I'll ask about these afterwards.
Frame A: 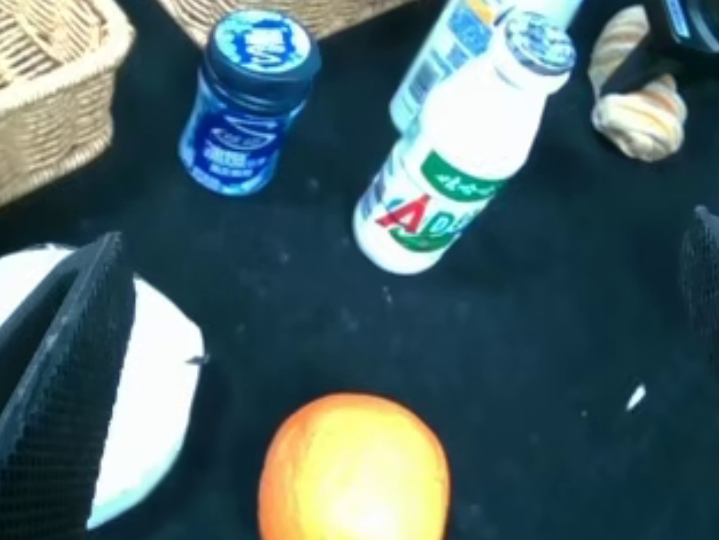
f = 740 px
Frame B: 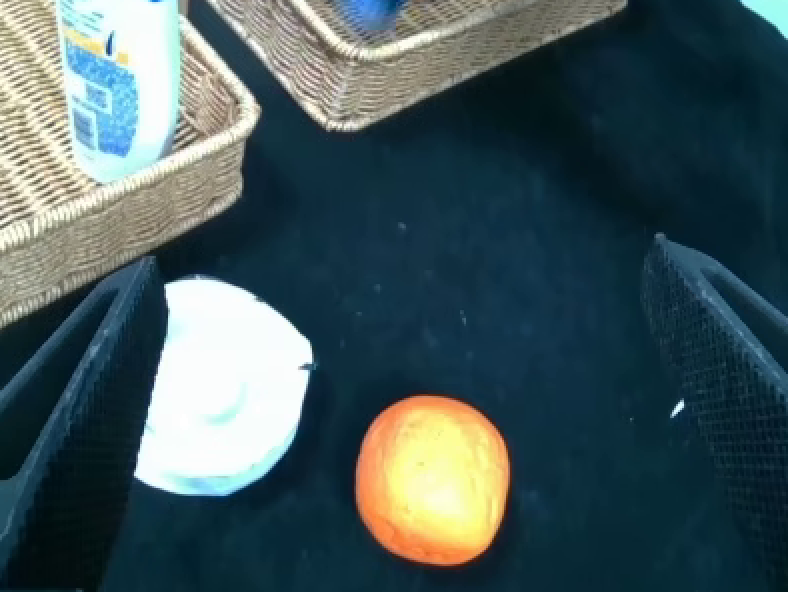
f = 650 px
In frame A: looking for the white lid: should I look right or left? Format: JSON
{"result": "right"}
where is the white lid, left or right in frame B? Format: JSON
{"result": "left"}
